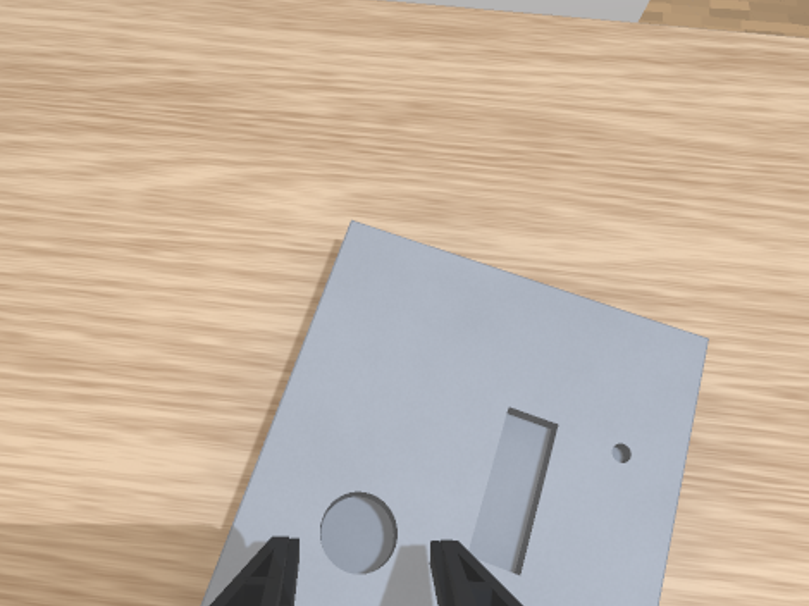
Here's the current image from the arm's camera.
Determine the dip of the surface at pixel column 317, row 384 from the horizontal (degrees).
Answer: ~0 deg
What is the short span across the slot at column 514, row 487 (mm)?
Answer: ~12 mm
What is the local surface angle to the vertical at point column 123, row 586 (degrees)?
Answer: ~90 deg
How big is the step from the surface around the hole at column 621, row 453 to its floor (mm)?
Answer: ~5 mm
